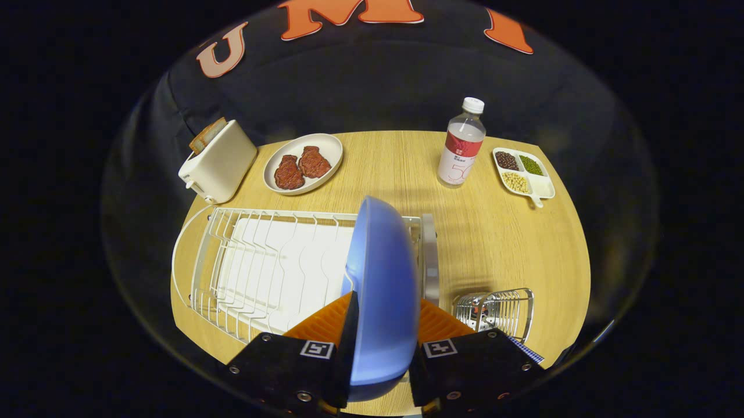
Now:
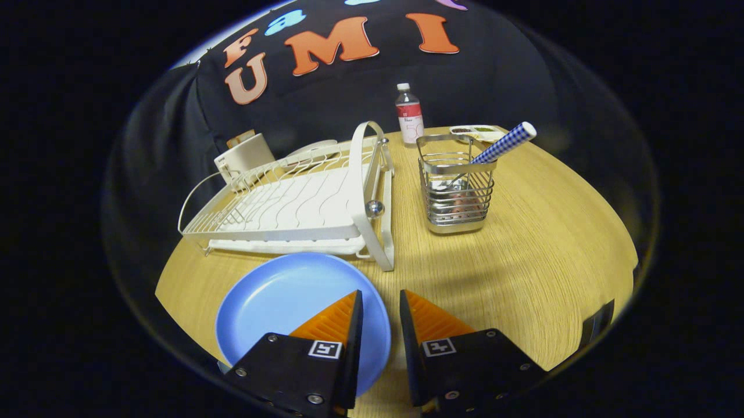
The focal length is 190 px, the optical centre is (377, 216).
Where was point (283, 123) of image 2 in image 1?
[264, 100]
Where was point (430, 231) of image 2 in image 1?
hidden
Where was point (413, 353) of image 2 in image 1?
on the gripper
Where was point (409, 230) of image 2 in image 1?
hidden
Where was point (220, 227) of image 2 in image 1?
[218, 281]
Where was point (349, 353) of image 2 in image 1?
on the gripper
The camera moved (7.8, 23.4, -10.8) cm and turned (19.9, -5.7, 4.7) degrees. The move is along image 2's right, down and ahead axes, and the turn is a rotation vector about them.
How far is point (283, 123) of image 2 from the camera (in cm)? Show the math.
Same point in image 1: (264, 100)
Lens distortion: too large to triangulate
Depth by eye ≈ 64.4 cm
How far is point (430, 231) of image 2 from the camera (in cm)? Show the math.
Same point in image 1: hidden, so can't triangulate
Depth by eye ≈ 20.8 cm
